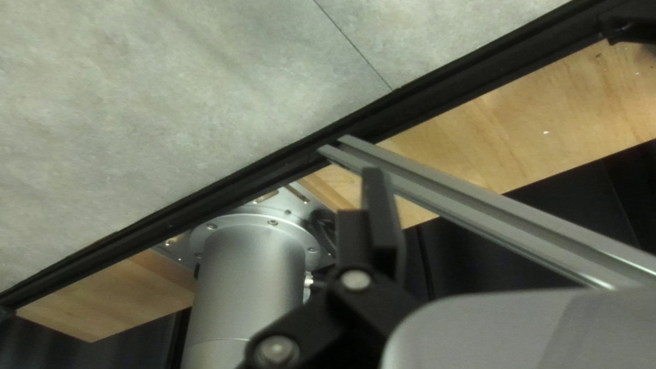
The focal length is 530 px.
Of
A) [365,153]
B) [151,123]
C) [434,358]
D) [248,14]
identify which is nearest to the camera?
[434,358]

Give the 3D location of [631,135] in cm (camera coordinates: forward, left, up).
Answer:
(37.3, -21.1, 3.4)

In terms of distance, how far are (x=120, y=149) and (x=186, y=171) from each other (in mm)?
51

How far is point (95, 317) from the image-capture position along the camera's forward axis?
0.64m

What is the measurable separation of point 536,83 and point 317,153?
0.487 feet

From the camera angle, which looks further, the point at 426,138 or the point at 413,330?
the point at 426,138

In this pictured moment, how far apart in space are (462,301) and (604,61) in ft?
0.96

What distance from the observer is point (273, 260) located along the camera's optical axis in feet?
1.48

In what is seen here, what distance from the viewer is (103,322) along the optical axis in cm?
64.2

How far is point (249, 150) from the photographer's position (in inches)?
15.38

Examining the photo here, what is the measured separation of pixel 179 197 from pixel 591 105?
1.034ft

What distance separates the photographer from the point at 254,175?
1.295 feet

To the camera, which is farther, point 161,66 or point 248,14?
point 161,66

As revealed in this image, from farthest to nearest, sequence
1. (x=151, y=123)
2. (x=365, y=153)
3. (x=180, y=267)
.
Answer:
(x=180, y=267) > (x=151, y=123) > (x=365, y=153)

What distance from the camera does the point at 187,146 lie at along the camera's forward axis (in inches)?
15.28

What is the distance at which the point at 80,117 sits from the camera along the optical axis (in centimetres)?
36.8

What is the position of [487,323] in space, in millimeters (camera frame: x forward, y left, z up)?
(80, -24, -21)

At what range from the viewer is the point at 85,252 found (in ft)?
1.65

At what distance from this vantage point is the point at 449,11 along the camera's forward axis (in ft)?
0.97

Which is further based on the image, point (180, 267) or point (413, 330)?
point (180, 267)

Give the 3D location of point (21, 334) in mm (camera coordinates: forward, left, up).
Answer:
(725, 430, -210)

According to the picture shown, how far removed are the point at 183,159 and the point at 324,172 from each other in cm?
10.9

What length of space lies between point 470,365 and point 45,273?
562 millimetres
